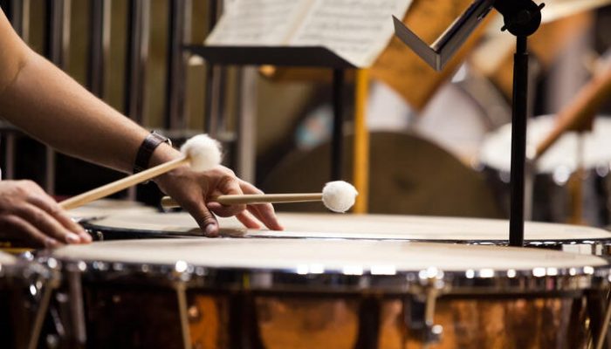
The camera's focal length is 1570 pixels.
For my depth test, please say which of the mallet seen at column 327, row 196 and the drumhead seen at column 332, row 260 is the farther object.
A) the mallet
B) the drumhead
A
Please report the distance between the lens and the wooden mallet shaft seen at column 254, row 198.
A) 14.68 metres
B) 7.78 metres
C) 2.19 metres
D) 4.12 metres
C
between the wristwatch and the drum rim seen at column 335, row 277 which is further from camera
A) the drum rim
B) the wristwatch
B
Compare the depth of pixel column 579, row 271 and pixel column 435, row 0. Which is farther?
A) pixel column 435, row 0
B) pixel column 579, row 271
A
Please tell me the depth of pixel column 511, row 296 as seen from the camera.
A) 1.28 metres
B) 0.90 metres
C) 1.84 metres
C
